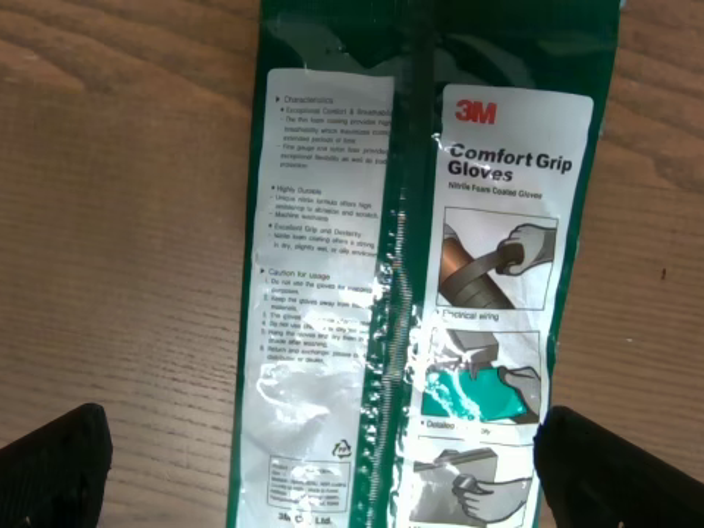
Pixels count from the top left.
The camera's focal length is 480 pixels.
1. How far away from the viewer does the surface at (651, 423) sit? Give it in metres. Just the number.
0.22
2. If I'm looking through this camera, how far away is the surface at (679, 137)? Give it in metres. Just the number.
0.21
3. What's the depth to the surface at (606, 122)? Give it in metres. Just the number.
0.20
